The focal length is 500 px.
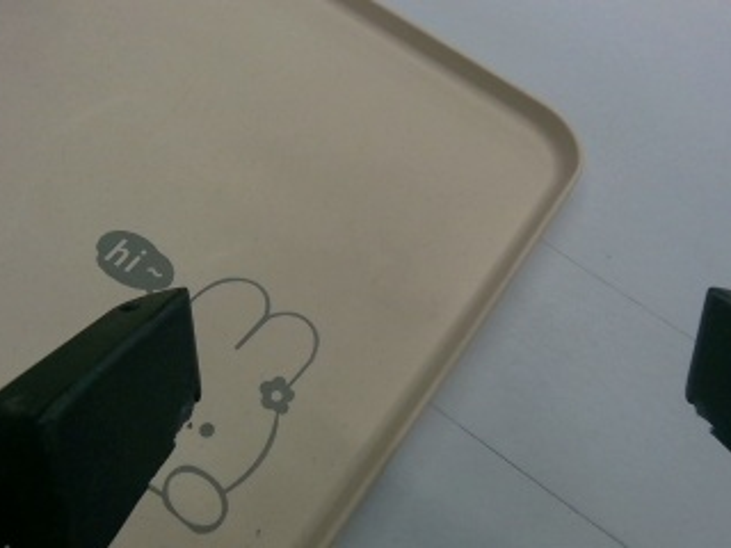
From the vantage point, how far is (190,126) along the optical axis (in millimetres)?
216

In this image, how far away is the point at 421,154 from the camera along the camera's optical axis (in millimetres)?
227

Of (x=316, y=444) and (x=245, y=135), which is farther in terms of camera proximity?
(x=245, y=135)

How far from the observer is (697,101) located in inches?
11.02

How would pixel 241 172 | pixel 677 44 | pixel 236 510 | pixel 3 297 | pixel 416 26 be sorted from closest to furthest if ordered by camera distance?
pixel 236 510 < pixel 3 297 < pixel 241 172 < pixel 416 26 < pixel 677 44

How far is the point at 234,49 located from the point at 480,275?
16.0cm

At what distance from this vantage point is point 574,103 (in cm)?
26.1

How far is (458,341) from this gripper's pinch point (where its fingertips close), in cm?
7.6

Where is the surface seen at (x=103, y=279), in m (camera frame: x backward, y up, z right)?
(-0.179, -0.002, -0.091)

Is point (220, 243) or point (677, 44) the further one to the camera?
point (677, 44)

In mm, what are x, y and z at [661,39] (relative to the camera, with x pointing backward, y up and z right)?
(-304, 150, 189)

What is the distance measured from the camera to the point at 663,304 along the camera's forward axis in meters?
0.208

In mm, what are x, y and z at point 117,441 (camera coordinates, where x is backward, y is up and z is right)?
(-68, -22, -33)

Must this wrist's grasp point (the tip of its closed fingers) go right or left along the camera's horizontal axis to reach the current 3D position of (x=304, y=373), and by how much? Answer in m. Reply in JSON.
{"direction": "left", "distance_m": 0.036}

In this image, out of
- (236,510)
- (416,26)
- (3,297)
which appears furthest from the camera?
(416,26)

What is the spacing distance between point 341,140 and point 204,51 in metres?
0.081

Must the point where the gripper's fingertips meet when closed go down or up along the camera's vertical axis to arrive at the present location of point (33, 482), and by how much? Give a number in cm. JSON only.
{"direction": "down", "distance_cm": 1.7}

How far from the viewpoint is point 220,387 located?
0.167 meters

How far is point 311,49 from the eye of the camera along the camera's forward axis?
0.248 meters

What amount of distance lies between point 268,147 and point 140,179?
5.2 centimetres

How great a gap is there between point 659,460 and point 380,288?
0.121 meters

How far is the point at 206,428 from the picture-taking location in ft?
0.528

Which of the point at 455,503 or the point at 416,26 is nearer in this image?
the point at 455,503

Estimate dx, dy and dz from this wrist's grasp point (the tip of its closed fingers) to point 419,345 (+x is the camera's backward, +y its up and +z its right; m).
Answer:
(-0.072, -0.020, 0.005)

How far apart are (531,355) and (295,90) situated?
6.24 inches

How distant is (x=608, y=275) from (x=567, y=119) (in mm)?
92

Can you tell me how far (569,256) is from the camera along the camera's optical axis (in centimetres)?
21.3
